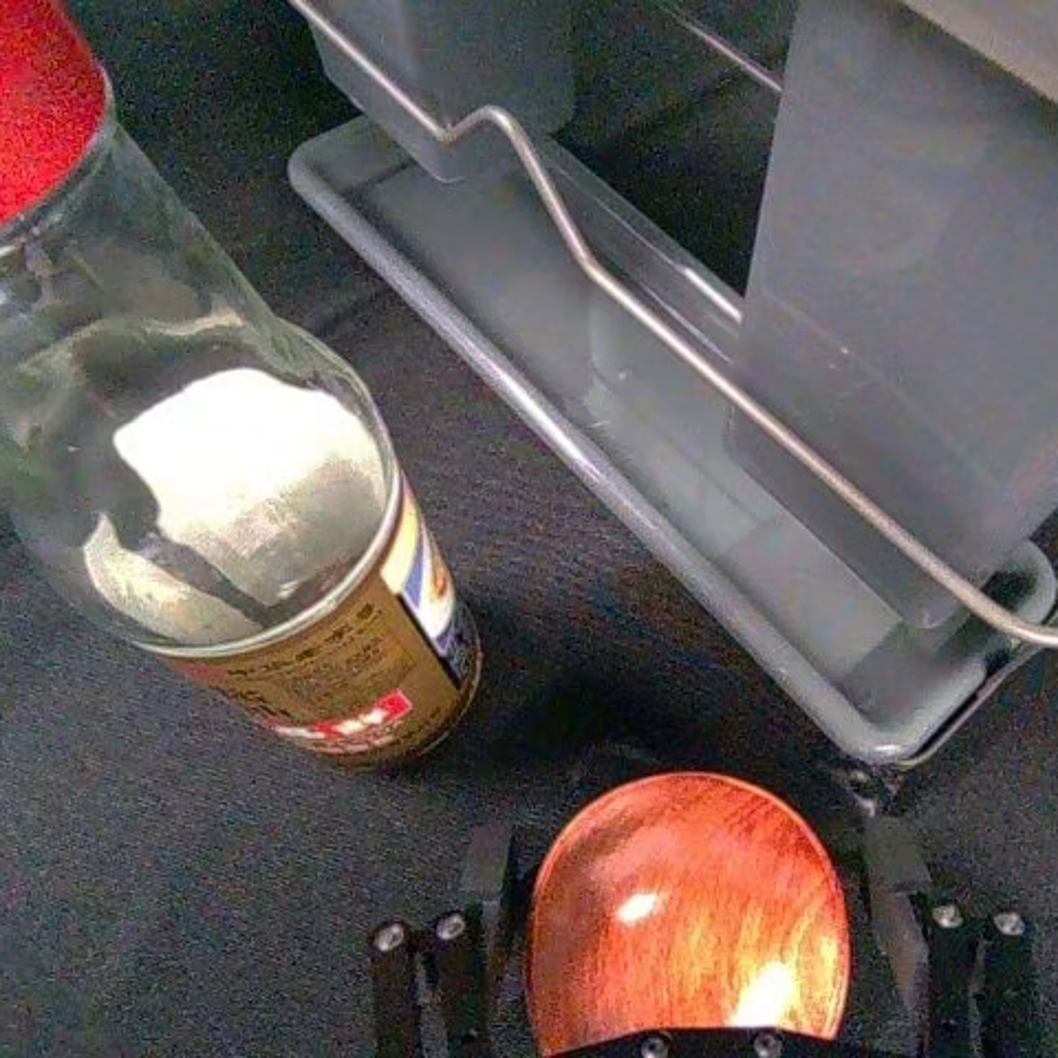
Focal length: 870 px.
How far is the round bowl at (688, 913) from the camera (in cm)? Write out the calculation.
Real size ≈ 6.1 cm
Edges: (526, 920), (845, 899)
Size in the image = √((845 − 526)² + (920 − 899)²) = 320 px
Distance from the camera = focal length × real size / size in the image = 870 × 6.1 / 320 = 16.6 cm
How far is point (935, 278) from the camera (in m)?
0.109
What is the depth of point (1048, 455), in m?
0.114
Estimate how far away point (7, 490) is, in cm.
9.4
